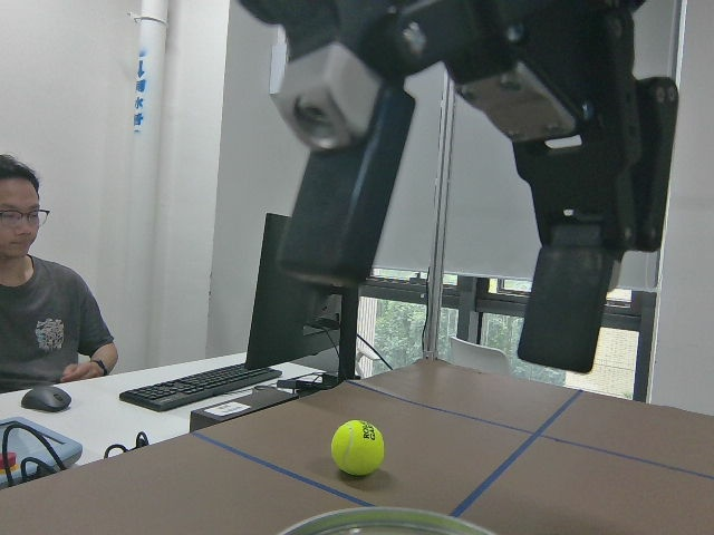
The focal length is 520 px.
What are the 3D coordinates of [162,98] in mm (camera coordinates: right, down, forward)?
(-916, -806, 2436)

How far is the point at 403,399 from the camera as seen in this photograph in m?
1.025

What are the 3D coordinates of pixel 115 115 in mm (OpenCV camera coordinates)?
(-1143, -732, 2449)

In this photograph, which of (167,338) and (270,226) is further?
(167,338)

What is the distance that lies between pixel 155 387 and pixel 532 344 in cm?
122.6

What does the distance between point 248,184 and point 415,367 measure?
152.8 centimetres

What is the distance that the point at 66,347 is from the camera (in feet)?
5.045

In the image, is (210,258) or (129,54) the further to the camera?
(129,54)

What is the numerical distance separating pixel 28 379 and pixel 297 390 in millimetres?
795

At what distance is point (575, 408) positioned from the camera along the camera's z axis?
1.059m

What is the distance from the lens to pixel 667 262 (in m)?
2.204

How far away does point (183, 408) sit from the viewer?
1.180 meters

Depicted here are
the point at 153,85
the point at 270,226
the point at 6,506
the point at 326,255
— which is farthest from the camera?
the point at 153,85

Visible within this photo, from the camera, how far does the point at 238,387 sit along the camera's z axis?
4.450ft

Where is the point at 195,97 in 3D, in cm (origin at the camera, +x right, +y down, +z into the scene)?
(-74.7, -80.0, 240.1)

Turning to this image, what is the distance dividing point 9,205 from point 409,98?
1.544m

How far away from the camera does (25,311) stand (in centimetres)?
144.7

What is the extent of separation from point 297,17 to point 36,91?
252.9cm

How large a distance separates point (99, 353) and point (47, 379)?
18.0 centimetres

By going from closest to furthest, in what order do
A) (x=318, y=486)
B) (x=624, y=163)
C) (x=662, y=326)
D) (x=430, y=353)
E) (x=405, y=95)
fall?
(x=405, y=95)
(x=624, y=163)
(x=318, y=486)
(x=430, y=353)
(x=662, y=326)

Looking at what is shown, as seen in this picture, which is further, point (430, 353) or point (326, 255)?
point (430, 353)

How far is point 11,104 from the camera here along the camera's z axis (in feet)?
6.839

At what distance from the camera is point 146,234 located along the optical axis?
2437 mm
